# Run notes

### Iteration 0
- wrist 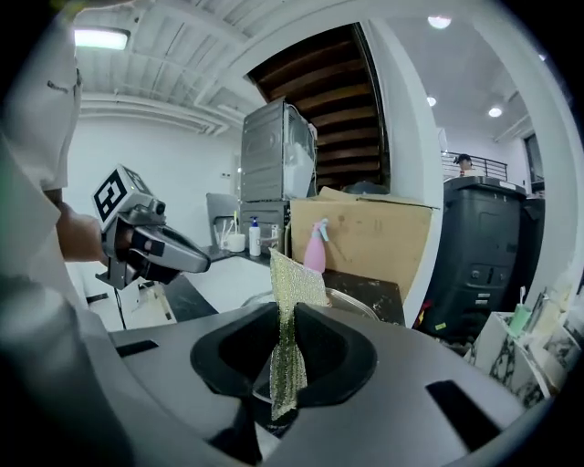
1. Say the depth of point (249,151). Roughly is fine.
The range from the camera to point (249,151) is 1053 millimetres.

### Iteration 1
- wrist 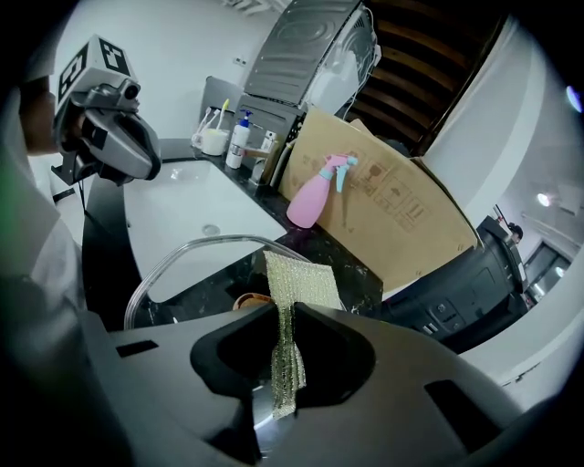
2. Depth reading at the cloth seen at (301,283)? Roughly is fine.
The scene depth at the cloth seen at (301,283) is 125 millimetres.
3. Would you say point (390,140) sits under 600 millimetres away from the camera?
No
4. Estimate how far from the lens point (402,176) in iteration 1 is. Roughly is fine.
From the lens, point (402,176) in iteration 1 is about 224 millimetres away.
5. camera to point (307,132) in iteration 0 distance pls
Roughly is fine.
The scene depth at point (307,132) in iteration 0 is 1090 millimetres.
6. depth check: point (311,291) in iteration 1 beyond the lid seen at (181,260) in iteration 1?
No
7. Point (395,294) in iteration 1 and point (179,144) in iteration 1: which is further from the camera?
For point (395,294) in iteration 1 versus point (179,144) in iteration 1, the deeper object is point (395,294) in iteration 1.
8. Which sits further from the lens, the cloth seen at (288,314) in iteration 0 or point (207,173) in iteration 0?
Looking at point (207,173) in iteration 0 and the cloth seen at (288,314) in iteration 0, the one further back is point (207,173) in iteration 0.
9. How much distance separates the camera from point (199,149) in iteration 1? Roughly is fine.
Point (199,149) in iteration 1 lies at roughly 459 millimetres from the camera.
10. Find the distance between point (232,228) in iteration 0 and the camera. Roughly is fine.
The camera sees point (232,228) in iteration 0 at a depth of 859 millimetres.
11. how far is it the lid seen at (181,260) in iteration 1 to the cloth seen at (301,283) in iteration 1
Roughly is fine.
The distance from the lid seen at (181,260) in iteration 1 to the cloth seen at (301,283) in iteration 1 is 176 millimetres.
